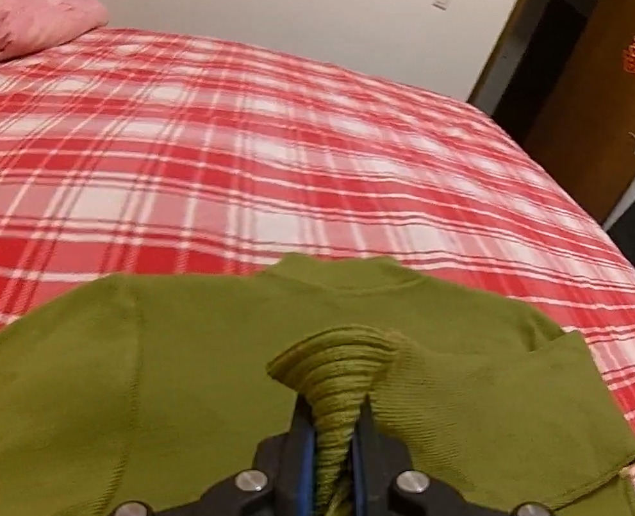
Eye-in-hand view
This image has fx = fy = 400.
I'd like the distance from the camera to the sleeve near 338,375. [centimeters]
About 10 cm
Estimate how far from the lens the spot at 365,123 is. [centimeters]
About 67 cm
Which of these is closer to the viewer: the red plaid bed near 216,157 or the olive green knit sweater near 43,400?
The olive green knit sweater
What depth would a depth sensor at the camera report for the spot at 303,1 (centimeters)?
About 156 cm
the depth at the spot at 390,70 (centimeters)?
About 191 cm
